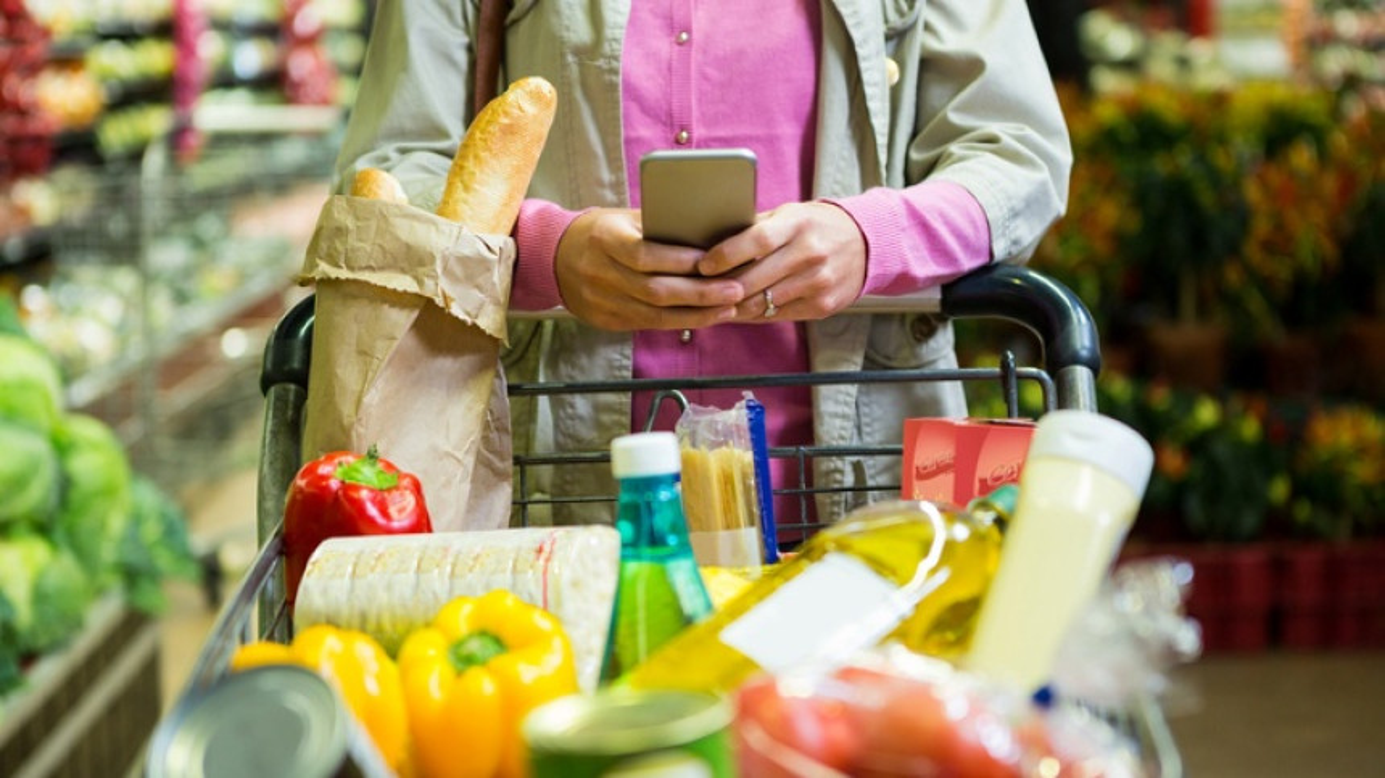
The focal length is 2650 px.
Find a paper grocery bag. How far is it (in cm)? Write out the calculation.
Location: (414, 353)
Edges: (366, 198), (463, 527)
Size in the image = √((463 - 366)² + (527 - 198)²) = 343 px
Physical size ≈ 25.8 cm
Depth = focal length · physical size / size in the image = 2650 · 25.8 / 343 = 199.3 cm
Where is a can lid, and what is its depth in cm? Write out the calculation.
Location: (625, 722)
Edges: (524, 730), (731, 712)
Size in the image = √((731 - 524)² + (730 - 712)²) = 208 px
Physical size ≈ 10.7 cm
Depth = focal length · physical size / size in the image = 2650 · 10.7 / 208 = 136.3 cm
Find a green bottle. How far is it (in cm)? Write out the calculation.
Location: (649, 551)
Edges: (636, 664), (653, 432)
Size in the image = √((653 - 636)² + (664 - 432)²) = 233 px
Physical size ≈ 14.9 cm
Depth = focal length · physical size / size in the image = 2650 · 14.9 / 233 = 169.5 cm
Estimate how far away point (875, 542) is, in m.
1.633
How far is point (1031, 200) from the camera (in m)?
2.262
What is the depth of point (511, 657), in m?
1.623
